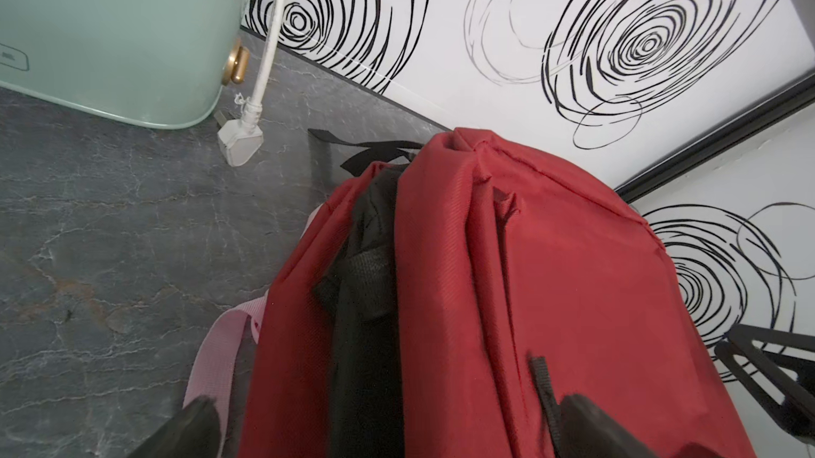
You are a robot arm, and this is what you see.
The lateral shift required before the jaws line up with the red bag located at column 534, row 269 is 0.088 m to the right.
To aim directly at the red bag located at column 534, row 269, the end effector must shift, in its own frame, down.
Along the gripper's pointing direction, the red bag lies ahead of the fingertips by 0.113 m.
